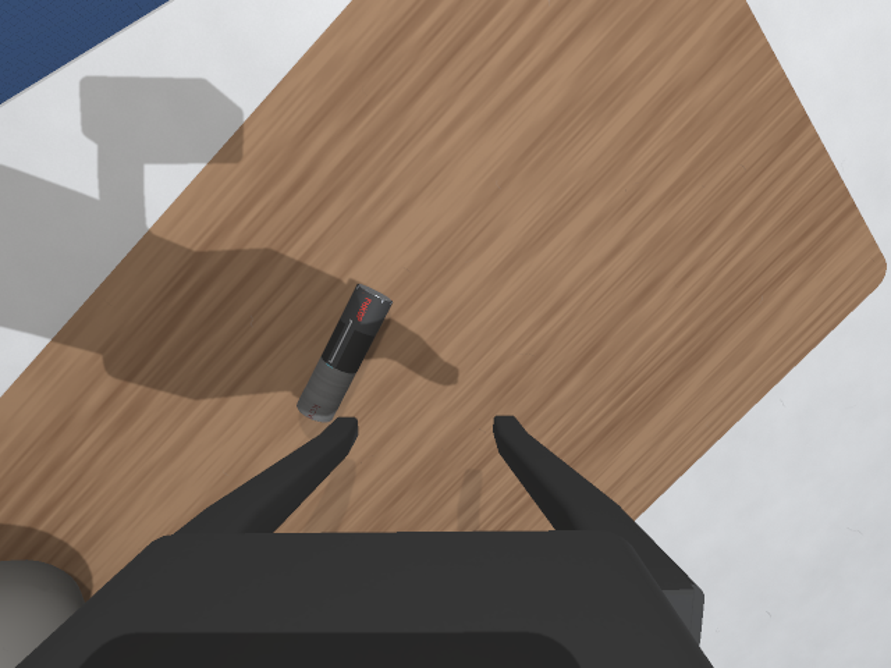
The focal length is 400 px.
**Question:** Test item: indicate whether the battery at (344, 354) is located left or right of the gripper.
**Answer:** left

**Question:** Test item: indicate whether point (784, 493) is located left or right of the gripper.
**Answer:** right

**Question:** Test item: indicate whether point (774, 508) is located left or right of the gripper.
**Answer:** right

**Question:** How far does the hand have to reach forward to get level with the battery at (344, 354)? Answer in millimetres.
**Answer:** 13 mm

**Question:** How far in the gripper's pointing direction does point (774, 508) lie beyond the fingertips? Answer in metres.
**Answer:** 0.09 m

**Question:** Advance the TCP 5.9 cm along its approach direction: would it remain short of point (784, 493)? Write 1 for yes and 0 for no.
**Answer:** 1

